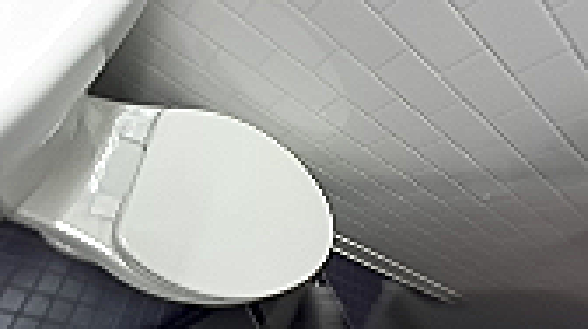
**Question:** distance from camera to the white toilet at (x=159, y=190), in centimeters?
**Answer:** About 55.0 cm

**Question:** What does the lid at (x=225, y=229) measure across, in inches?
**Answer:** About 16.6 in

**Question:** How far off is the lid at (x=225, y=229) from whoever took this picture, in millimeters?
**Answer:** About 595 mm

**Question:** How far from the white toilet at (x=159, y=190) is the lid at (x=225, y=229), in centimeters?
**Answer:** About 13.9 cm

